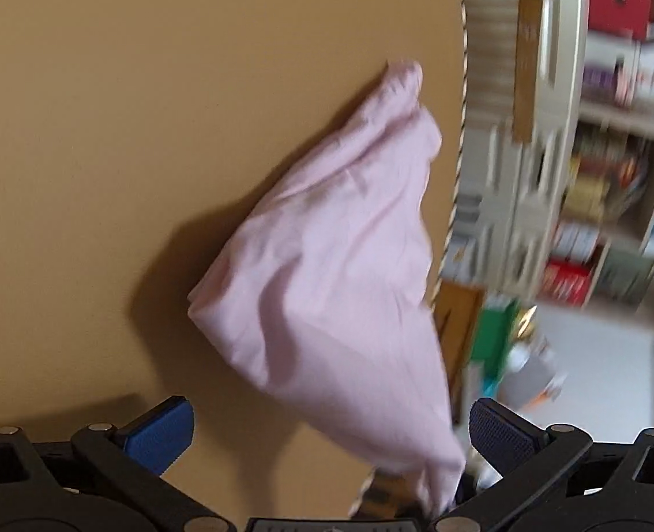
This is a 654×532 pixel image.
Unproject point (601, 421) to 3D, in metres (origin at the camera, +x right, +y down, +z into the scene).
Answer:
(0.972, 0.534, 1.243)

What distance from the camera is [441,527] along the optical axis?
0.058m

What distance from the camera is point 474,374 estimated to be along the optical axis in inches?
41.04

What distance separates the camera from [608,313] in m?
1.533

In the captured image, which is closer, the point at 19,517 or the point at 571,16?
the point at 19,517

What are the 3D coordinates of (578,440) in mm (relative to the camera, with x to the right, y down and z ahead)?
(56, 38, 80)

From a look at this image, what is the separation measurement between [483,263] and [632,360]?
75.3 centimetres

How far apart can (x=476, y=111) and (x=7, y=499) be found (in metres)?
1.310

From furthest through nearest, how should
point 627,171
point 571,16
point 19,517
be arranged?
point 627,171 → point 571,16 → point 19,517

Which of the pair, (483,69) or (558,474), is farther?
(483,69)

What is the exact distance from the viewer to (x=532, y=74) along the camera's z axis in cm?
100.2

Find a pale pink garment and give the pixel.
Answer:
(330, 273)

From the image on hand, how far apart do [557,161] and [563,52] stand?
36.2cm

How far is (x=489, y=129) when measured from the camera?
46.41 inches

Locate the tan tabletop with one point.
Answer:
(41, 128)

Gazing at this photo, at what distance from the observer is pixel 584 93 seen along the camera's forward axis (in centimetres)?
109.9

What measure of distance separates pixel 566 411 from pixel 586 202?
747 millimetres

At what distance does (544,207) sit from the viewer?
4.405ft

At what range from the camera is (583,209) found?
136.9cm
